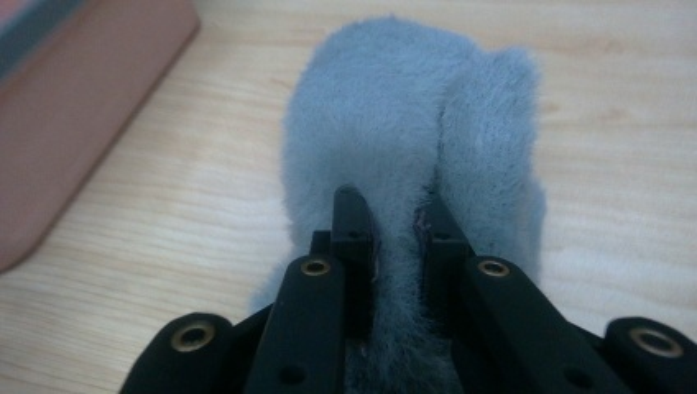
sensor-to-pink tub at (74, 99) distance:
20.7 centimeters
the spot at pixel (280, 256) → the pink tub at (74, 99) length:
15.3 centimeters
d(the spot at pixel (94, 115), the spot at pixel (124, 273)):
10.4 centimeters
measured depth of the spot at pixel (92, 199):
22.0 centimeters
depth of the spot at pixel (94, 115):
22.2 centimeters
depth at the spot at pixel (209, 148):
23.2 centimeters
